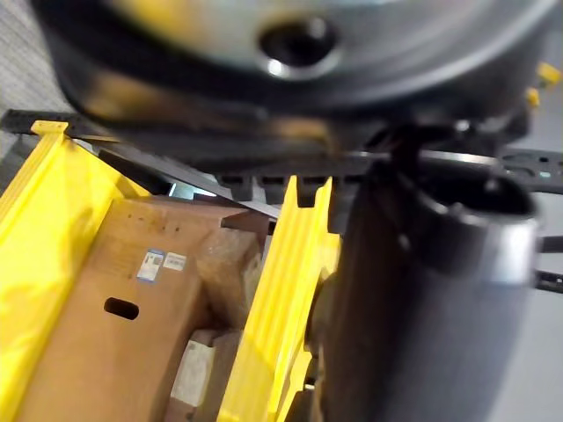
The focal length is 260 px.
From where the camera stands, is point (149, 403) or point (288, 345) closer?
point (288, 345)
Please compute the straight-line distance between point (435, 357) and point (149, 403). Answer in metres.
0.544
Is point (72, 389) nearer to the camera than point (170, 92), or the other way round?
point (170, 92)
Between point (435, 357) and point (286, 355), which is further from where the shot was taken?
point (286, 355)
